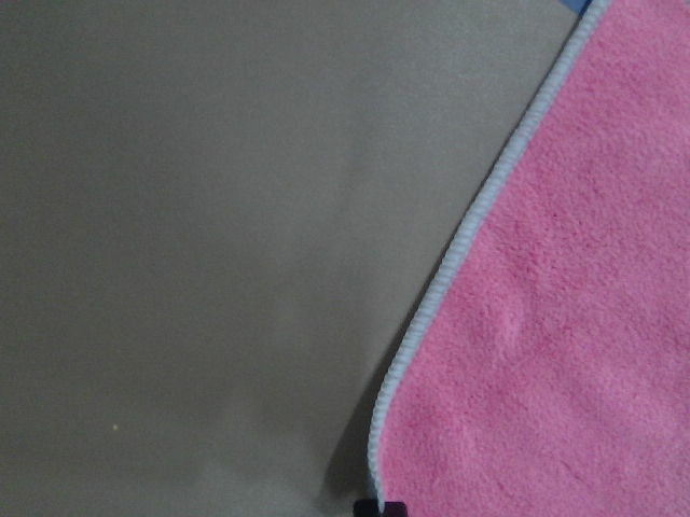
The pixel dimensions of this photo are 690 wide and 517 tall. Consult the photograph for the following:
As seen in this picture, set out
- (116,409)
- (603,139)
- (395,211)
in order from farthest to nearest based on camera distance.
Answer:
(603,139), (395,211), (116,409)

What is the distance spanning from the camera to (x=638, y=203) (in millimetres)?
197

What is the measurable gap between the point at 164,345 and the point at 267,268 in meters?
0.038

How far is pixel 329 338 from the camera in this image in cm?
16.5

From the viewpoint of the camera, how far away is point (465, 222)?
175 millimetres

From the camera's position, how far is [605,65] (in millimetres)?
188

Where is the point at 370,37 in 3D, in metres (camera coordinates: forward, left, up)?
(0.162, -0.008, 0.073)

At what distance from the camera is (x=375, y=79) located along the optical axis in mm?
164

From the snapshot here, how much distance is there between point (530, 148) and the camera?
0.181m

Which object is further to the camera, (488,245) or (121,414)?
(488,245)

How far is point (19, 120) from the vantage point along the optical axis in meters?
0.135

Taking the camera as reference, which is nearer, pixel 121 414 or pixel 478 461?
pixel 121 414

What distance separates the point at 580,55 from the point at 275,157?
0.121m

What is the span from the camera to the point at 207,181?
150mm

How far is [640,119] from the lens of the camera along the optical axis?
195 millimetres

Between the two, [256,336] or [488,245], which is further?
[488,245]

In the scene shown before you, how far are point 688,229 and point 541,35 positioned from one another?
0.332 feet

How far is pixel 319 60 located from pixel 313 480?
0.137 metres

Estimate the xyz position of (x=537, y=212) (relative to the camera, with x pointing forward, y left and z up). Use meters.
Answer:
(0.182, -0.070, 0.017)

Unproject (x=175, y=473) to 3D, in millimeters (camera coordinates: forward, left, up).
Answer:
(153, 52, -65)

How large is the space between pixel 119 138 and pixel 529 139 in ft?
0.449

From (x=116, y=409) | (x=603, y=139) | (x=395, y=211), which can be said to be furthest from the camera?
(x=603, y=139)

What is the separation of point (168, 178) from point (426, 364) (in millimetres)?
103
